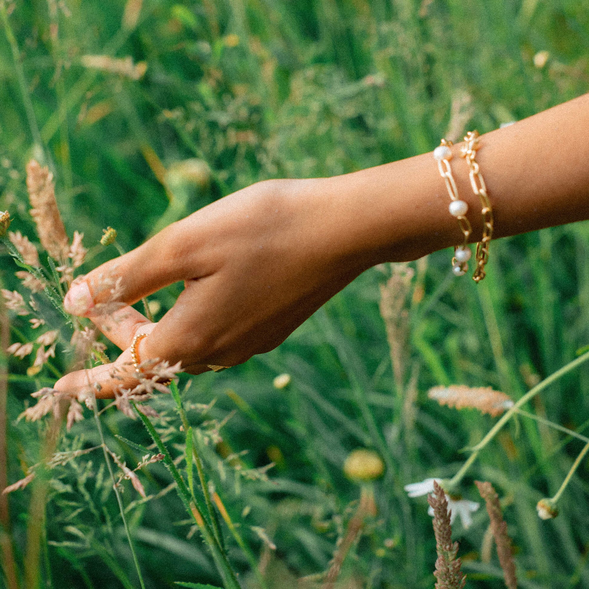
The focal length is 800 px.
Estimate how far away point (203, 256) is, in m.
0.325
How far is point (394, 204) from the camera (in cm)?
32.5
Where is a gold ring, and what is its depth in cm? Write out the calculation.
Position in the image: (135, 351)
Opposite edges: (135, 371), (138, 333)
Span in pixels = √((138 - 135)² + (371 - 333)²) = 38 px
Physical span ≈ 1.6 cm
Depth = focal length · physical span / span in pixels = 800 · 1.6 / 38 = 33.7 cm
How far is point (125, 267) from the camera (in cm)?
32.3
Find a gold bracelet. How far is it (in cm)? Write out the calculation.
Position in the image: (484, 202)
Opposite edges: (472, 131), (484, 275)
Span in pixels = √((484 - 472)² + (275 - 131)²) = 144 px
Physical span ≈ 5.9 cm
Depth = focal length · physical span / span in pixels = 800 · 5.9 / 144 = 32.8 cm
